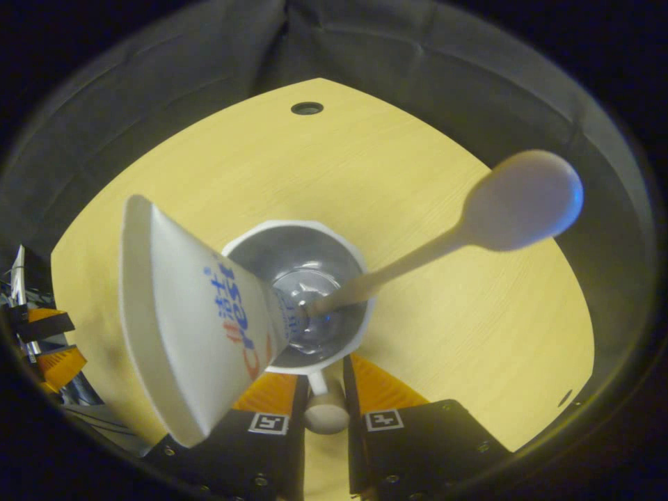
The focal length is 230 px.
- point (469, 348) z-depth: 0.182 meters
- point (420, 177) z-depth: 0.253 meters
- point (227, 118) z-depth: 0.302 meters
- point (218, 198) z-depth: 0.237 meters
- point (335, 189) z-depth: 0.241 meters
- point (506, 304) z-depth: 0.198 meters
